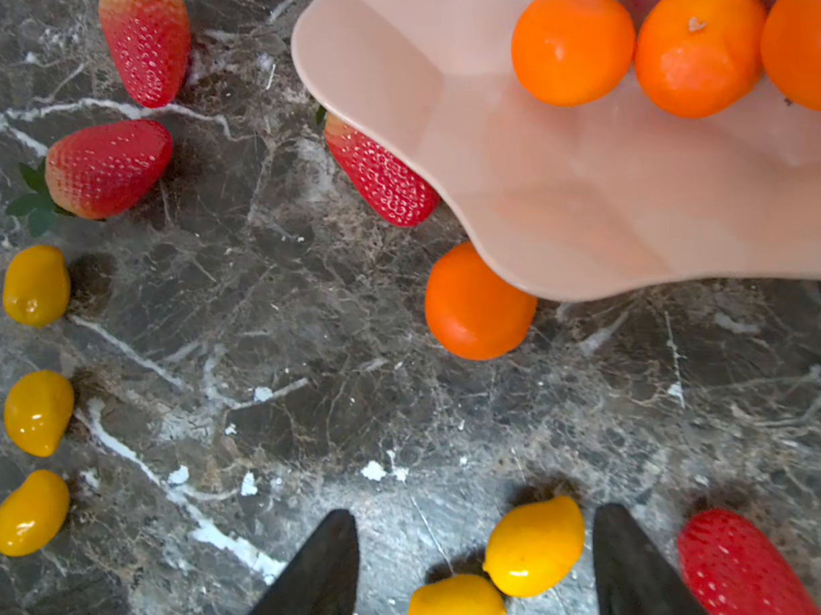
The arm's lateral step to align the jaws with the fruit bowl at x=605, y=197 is 4.6 cm to the right.
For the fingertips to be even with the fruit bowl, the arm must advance 8.7 cm.
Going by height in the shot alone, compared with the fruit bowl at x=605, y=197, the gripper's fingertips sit lower.
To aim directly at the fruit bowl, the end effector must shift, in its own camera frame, up.
